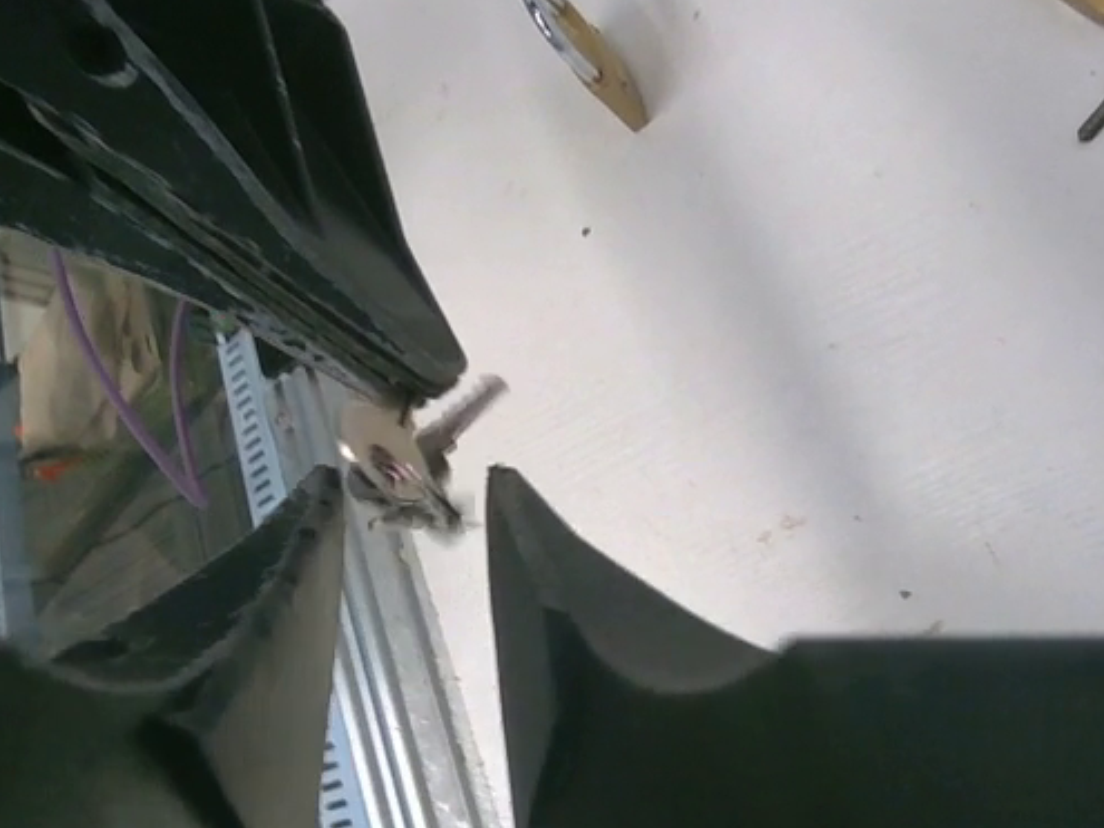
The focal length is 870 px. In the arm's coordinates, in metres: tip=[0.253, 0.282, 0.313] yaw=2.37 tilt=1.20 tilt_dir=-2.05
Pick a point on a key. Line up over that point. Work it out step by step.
Key: at (1093, 126)
Spot straight below the gripper: (416, 481)
Error right in the picture ≈ 0.118 m
Error up in the picture ≈ 0.158 m
Picture right, in the arm's axes = (cos(yaw), sin(yaw)) = (cos(2.37), sin(2.37)) = (-0.717, 0.697)
Picture up, in the arm's axes = (-sin(yaw), cos(yaw)) = (-0.697, -0.717)
Move = error right × picture right + error up × picture up = 0.118 × (-0.717, 0.697) + 0.158 × (-0.697, -0.717) = (-0.195, -0.031) m
Target = tip + move = (0.253, 0.282) + (-0.195, -0.031) = (0.058, 0.251) m
Length of the move = √((-0.195)² + (-0.031)²) = 0.197 m
Lined up before the move (within 0.02 m)? 0.197 ≥ 0.02, so no
